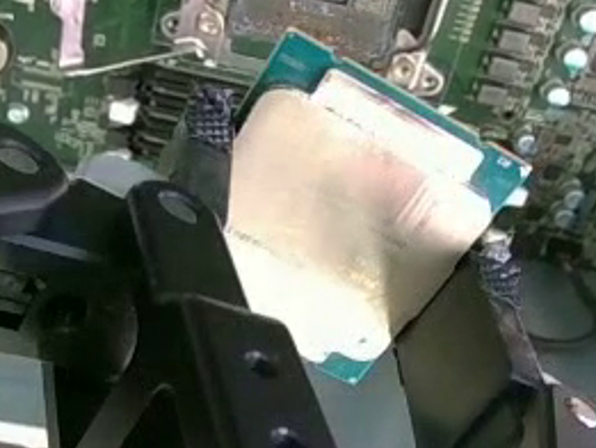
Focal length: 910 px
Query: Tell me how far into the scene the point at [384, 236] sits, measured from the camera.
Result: approximately 0.145 meters
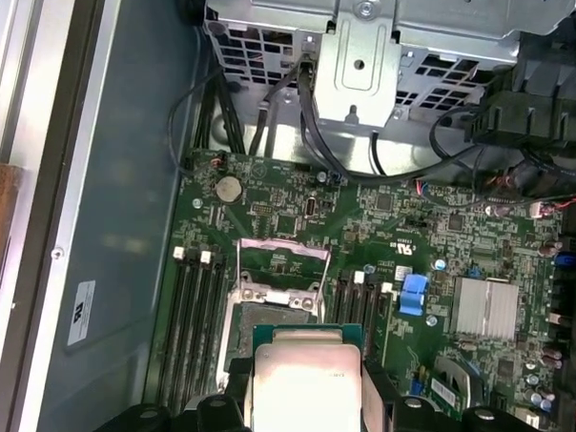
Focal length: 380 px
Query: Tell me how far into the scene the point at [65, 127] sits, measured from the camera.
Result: approximately 0.151 meters
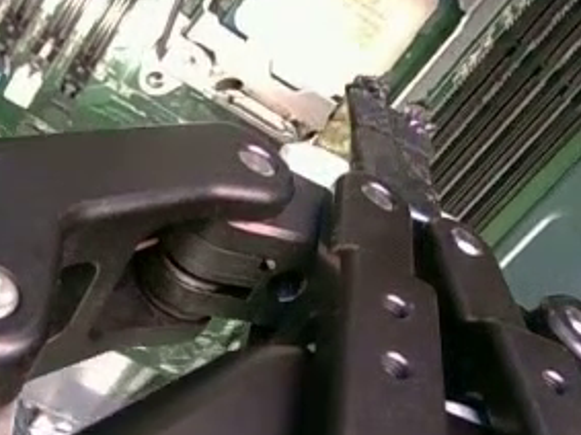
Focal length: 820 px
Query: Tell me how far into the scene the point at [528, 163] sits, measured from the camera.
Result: approximately 0.243 meters
